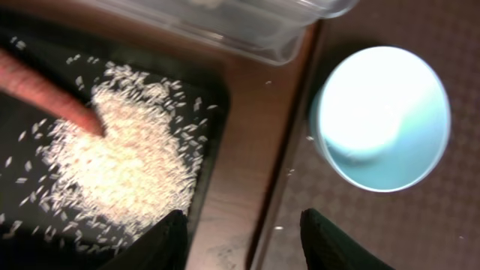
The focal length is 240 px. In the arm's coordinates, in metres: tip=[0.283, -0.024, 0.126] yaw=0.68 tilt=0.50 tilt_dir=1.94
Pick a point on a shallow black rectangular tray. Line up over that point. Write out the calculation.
Shallow black rectangular tray: at (55, 43)
Spot straight below the gripper: (216, 173)
Error right in the image ≈ -0.138 m
Error up in the image ≈ 0.112 m
Image right, in the arm's axes = (cos(yaw), sin(yaw)) = (cos(0.68), sin(0.68)) = (0.778, 0.629)
Image up, in the arm's axes = (-sin(yaw), cos(yaw)) = (-0.629, 0.778)
Move = error right · image right + error up · image up = -0.138 · (0.778, 0.629) + 0.112 · (-0.629, 0.778) = (-0.178, 0.000) m
Target = tip + move = (0.283, -0.024) + (-0.178, 0.000) = (0.105, -0.024) m
Length of the move = √((-0.178)² + 0.000²) = 0.178 m
Already lined up (within 0.02 m)? 0.178 ≥ 0.02, so no
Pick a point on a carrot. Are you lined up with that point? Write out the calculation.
Carrot: at (24, 83)
Spot straight below the gripper: (216, 173)
Error right in the image ≈ -0.148 m
Error up in the image ≈ 0.072 m
Image right, in the arm's axes = (cos(yaw), sin(yaw)) = (cos(0.68), sin(0.68)) = (0.778, 0.629)
Image up, in the arm's axes = (-sin(yaw), cos(yaw)) = (-0.629, 0.778)
Move = error right · image right + error up · image up = -0.148 · (0.778, 0.629) + 0.072 · (-0.629, 0.778) = (-0.160, -0.037) m
Target = tip + move = (0.283, -0.024) + (-0.160, -0.037) = (0.123, -0.061) m
Length of the move = √((-0.160)² + (-0.037)²) = 0.164 m
Lined up (within 0.02 m)? 0.164 ≥ 0.02, so no
